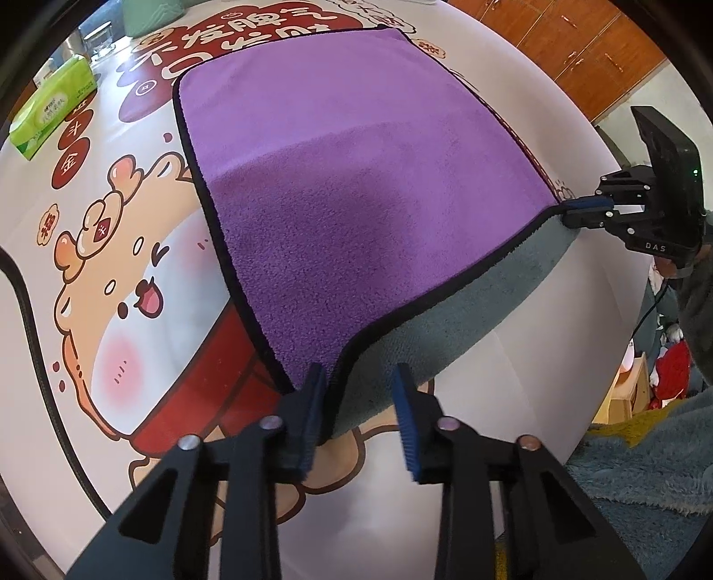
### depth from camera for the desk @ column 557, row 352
17.6 centimetres.

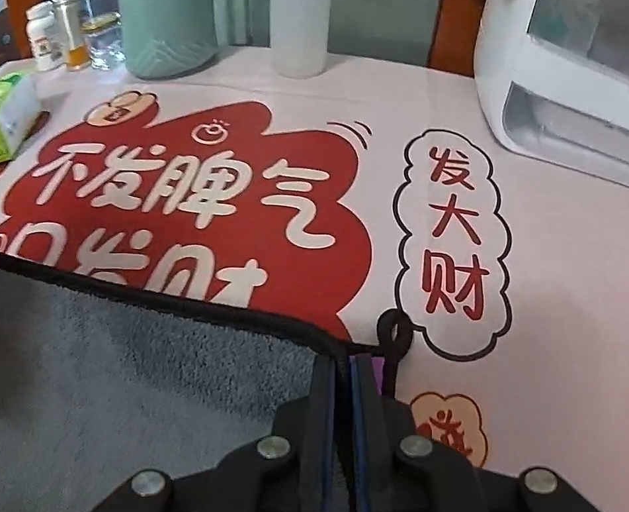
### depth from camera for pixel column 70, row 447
17.1 centimetres.

